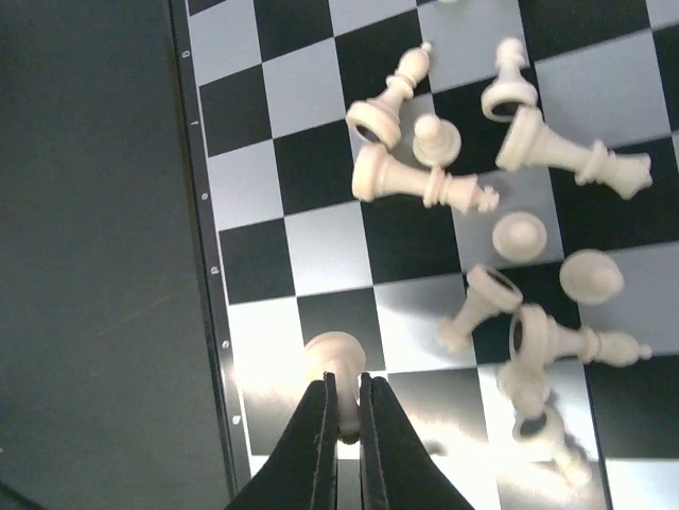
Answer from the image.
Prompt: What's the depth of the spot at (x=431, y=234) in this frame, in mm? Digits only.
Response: 144

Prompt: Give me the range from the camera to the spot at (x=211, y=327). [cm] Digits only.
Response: 17.6

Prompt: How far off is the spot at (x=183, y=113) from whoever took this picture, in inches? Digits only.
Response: 7.1

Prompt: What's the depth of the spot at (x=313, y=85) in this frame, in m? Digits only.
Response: 0.159

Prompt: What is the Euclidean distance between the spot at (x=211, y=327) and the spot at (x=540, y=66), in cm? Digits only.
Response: 15.5

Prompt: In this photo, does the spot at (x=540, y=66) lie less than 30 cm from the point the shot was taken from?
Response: yes

